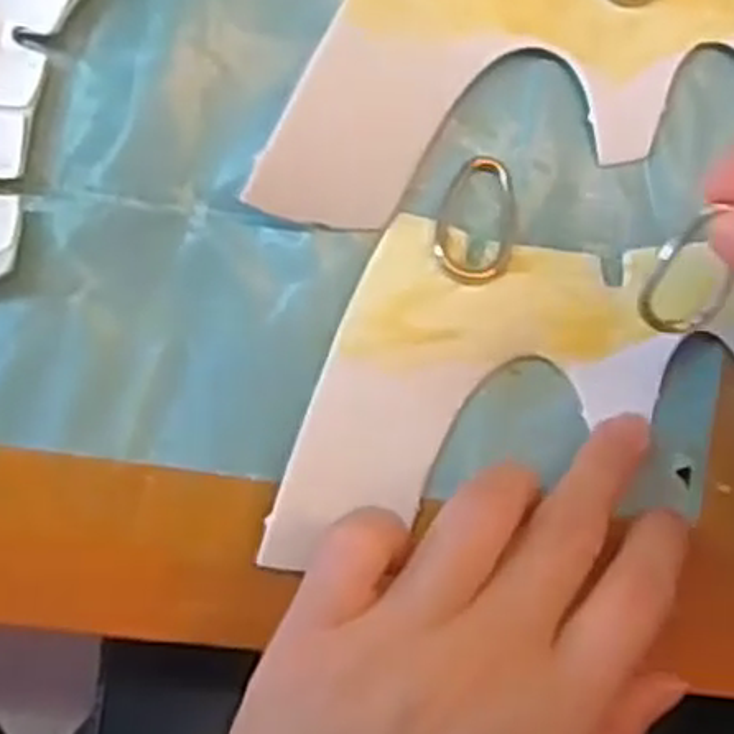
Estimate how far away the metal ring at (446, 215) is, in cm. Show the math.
Opposite edges: (485, 156), (467, 283)
Real size ≈ 3.3 cm
Apparent size = sqrt((485 - 467)^2 + (283 - 156)^2) = 128 px
Focal length ≈ 1110 px
Distance = focal length * real size / apparent size = 1110 * 3.3 / 128 = 28.6 cm
